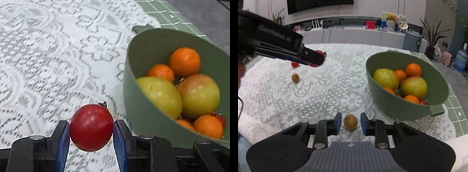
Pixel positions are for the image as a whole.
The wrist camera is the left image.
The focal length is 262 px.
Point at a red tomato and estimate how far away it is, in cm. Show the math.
Position in the image: (92, 128)
Edges: (90, 103), (94, 151)
Span in the image = sqrt((94 - 90)^2 + (151 - 103)^2) = 48 px
True span ≈ 2.9 cm
Distance = focal length * true span / span in the image = 262 * 2.9 / 48 = 15.8 cm
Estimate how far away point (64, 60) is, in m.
0.39
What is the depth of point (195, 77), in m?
0.34
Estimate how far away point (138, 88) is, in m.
0.25
